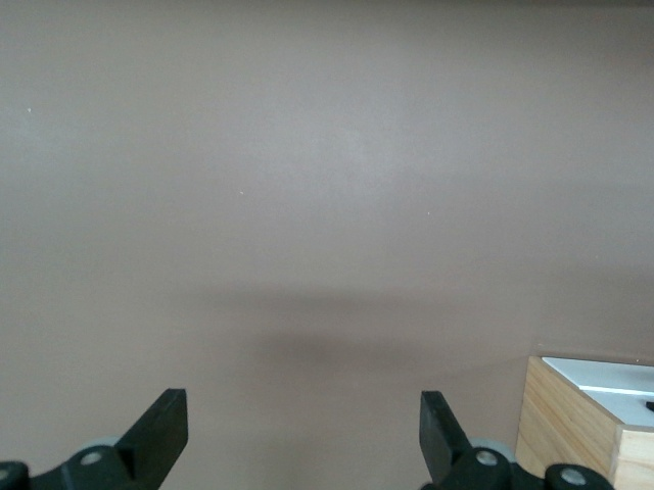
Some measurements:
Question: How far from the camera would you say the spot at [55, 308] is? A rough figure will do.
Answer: Approximately 24 inches.

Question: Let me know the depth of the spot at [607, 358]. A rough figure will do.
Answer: Approximately 23 inches.

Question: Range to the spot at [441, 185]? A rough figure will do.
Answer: Approximately 23 inches.

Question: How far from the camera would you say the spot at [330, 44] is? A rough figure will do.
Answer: Approximately 22 inches.

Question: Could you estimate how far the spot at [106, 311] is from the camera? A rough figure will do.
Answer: Approximately 24 inches.

